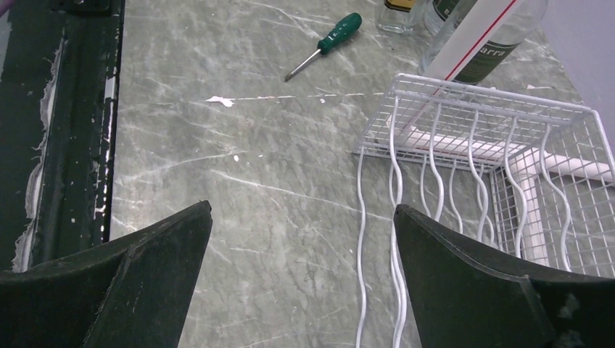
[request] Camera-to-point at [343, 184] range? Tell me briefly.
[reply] It's roughly 387 mm from the lens.
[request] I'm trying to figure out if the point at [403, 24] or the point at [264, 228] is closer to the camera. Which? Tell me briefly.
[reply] The point at [264, 228] is the nearer one.
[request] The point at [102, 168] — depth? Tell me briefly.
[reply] The depth is 344 mm.
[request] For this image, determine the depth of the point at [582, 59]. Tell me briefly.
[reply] The depth is 520 mm.
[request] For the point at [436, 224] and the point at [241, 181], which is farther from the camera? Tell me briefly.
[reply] Farther: the point at [241, 181]
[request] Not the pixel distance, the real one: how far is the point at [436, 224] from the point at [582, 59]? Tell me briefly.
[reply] Straight line: 612 mm.
